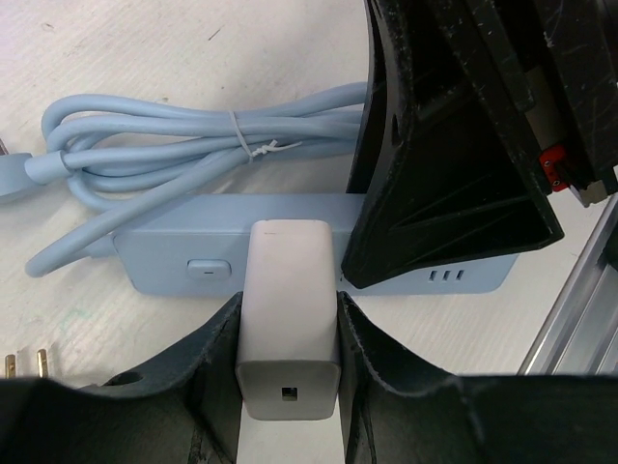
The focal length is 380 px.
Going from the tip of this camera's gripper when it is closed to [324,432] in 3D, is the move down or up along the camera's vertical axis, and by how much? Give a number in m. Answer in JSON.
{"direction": "down", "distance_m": 0.084}

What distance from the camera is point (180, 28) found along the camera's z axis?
0.208 meters

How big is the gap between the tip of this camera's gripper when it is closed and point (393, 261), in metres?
0.042

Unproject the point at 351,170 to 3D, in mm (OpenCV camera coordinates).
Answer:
(17, -30, 177)

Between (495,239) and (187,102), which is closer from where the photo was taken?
(495,239)

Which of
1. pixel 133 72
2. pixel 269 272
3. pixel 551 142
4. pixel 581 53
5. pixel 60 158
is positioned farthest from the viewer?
pixel 133 72

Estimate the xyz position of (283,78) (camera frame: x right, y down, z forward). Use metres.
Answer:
(-0.019, -0.092, 0.220)

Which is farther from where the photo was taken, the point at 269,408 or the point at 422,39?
the point at 269,408

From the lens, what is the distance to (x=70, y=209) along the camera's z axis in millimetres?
184

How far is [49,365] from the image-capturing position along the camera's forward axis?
17.5cm

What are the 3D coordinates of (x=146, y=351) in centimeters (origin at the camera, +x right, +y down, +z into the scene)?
(-8.4, 5.8, 18.7)

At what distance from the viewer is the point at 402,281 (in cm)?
17.5

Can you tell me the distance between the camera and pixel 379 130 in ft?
0.514

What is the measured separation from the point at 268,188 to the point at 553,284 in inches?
7.98

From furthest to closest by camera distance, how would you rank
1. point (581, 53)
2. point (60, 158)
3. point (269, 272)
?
point (60, 158), point (269, 272), point (581, 53)

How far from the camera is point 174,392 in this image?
0.061m

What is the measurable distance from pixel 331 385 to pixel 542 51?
0.112 meters

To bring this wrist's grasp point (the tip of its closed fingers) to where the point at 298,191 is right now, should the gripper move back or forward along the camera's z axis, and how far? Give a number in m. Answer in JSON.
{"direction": "forward", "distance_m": 0.068}

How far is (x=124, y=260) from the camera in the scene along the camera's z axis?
0.536 feet

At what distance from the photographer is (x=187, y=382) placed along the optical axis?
0.069 metres

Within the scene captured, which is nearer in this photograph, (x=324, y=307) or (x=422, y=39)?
(x=422, y=39)

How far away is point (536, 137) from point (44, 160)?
18.8cm

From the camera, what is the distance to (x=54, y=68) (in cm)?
18.9

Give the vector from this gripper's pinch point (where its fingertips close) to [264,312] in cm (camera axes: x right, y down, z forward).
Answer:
(-0.9, 0.1, -2.4)

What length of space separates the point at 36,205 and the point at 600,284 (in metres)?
0.351

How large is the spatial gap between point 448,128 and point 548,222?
1.96 inches

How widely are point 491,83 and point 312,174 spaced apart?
0.450 ft
